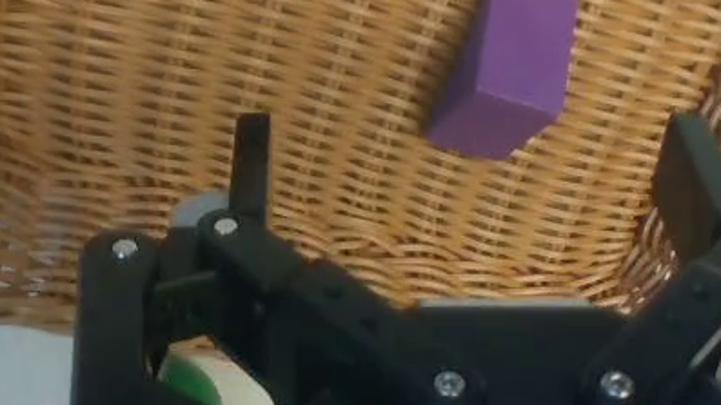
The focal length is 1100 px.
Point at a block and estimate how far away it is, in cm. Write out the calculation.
Location: (505, 60)
Edges: (460, 49), (564, 97)
Apparent span = √((564 - 460)² + (97 - 49)²) = 115 px
Actual span ≈ 3.6 cm
Depth = focal length · actual span / apparent span = 1100 · 3.6 / 115 = 34.4 cm
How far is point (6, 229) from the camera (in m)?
0.349
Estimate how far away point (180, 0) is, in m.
0.340
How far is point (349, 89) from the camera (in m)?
0.362
